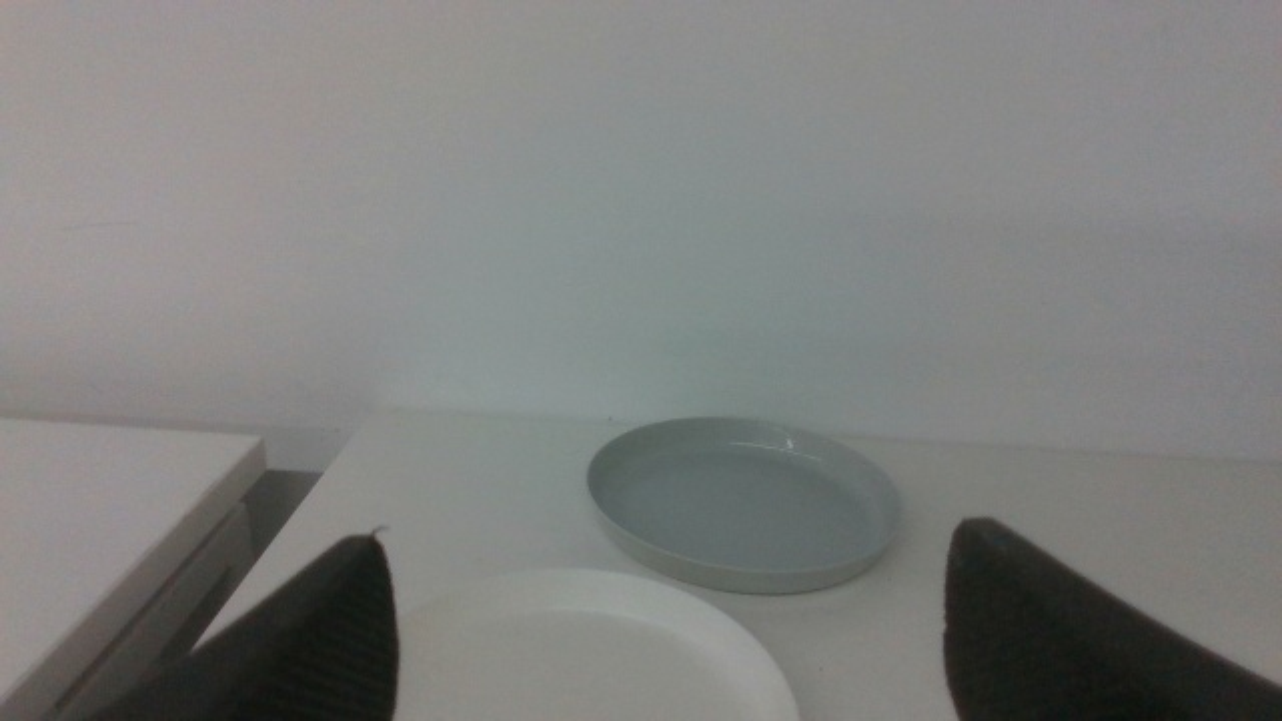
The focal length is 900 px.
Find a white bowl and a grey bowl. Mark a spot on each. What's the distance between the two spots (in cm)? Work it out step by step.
White bowl: pixel (583, 651), depth ~ 41.5 cm
Grey bowl: pixel (742, 497), depth ~ 55.8 cm
Offset across the image ~ 10.0 cm
Depth offset = 55.8 - 41.5 = 14.3 cm
Total distance = sqrt(offset across the image**2 + depth offset**2) = sqrt(10.0**2 + 14.3**2) = 17.4 cm
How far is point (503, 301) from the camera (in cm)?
63.3
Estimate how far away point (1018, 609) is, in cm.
9.8
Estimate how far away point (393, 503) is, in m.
0.535
